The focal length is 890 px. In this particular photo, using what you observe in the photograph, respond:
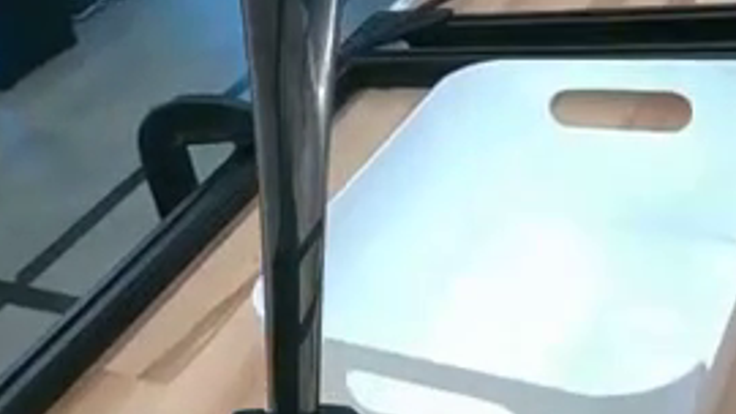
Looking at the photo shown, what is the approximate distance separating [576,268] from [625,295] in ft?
0.089

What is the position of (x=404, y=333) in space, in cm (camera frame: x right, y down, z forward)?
(1.4, 5.4, 37.7)

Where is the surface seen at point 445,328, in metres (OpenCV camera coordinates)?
(0.032, 0.052, 0.386)

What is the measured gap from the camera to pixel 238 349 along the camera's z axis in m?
0.402

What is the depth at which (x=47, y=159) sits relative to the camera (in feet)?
8.920

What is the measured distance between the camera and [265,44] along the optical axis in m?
0.083

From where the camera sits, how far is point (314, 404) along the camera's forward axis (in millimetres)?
98

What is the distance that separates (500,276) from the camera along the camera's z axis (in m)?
0.409

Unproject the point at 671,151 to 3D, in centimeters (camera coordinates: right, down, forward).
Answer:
(12.3, -2.2, 39.5)

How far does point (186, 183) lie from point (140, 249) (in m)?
0.109

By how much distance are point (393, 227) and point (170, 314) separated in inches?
5.23

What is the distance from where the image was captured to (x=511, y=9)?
67.7cm

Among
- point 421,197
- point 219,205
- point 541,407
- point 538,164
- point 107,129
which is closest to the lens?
point 541,407

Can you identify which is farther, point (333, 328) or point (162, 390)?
point (162, 390)

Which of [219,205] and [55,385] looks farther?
[219,205]

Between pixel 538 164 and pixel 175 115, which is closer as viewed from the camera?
pixel 538 164

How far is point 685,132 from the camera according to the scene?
0.391 metres

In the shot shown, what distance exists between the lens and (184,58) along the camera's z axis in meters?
3.238

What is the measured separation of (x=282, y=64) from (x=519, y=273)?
337 mm

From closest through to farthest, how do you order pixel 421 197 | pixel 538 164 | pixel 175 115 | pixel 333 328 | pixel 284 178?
1. pixel 284 178
2. pixel 333 328
3. pixel 421 197
4. pixel 538 164
5. pixel 175 115

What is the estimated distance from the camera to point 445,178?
1.333 ft

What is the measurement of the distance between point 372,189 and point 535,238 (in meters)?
0.106
